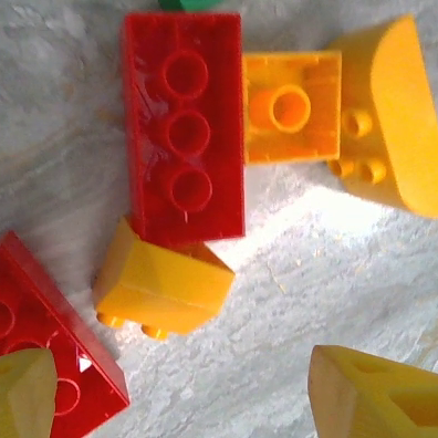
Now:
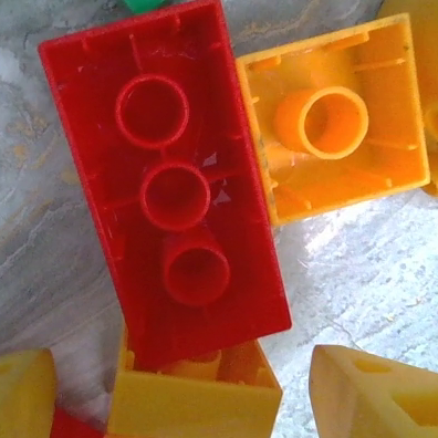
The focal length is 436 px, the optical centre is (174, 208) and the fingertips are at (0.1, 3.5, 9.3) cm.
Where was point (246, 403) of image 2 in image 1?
[211, 275]
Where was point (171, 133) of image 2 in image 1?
[194, 92]
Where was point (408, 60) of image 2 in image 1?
[337, 81]
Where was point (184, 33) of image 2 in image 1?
[214, 31]
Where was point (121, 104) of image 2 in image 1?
[167, 66]
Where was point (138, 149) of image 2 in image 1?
[172, 98]
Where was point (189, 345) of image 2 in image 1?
[176, 236]
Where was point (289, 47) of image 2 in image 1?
[272, 54]
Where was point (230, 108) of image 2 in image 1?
[234, 84]
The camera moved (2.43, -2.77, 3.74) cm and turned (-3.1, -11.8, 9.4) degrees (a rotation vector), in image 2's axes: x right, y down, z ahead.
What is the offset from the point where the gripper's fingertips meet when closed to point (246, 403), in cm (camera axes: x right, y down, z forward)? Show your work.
Match in image 1: (211, 275)
Lens distortion: small
Without the rotation = (211, 275) rotated by (3.1, 11.8, -9.4) degrees = (313, 239)
Shift in y = 239 - 403 = -164 px
Pixels from centre = 239 - 208 = 31 px
Depth = (focal length * move down - pixels from centre * move ahead) / shift = (436 * (-2.77) - 31 * 3.74) / (-164) = (-1207.72 - 115.94) / (-164) = -1323.66 / (-164) = 8.1 cm
Right of the camera = (x - centre x) * depth / focal length = (246 - 174) * 8.1 / 436 = 1.3 cm
Down from the camera = (y - centre y) * depth / focal length = (403 - 208) * 8.1 / 436 = 3.6 cm
From the fingertips = (right, down, depth) - fingertips = (1.3, 3.6, 8.1) - (0.1, 3.5, 9.3) = (1.2, 0.1, -1.2) cm
If I closed now, would that point be between the fingertips? yes
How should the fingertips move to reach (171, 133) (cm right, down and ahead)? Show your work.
Match in image 1: (194, 92)
Lens distortion: small
Without the rotation = (194, 92) rotated by (3.1, 11.8, -9.4) degrees = (264, 53)
Shift in x = 264 - 171 = 93 px
Pixels from centre = 264 - 174 = 90 px
Depth = (focal length * move right - pixels from centre * move ahead) / shift = (436 * 2.43 - 90 * 3.74) / 93 = (1059.48 - 336.6) / 93 = 722.88 / 93 = 7.8 cm
Right of the camera = (x - centre x) * depth / focal length = (171 - 174) * 7.8 / 436 = -0.1 cm
Down from the camera = (y - centre y) * depth / focal length = (133 - 208) * 7.8 / 436 = -1.3 cm
From the fingertips = (right, down, depth) - fingertips = (-0.1, -1.3, 7.8) - (0.1, 3.5, 9.3) = (-0.2, -4.8, -1.5) cm
If I closed now, would that point be between the fingertips? no
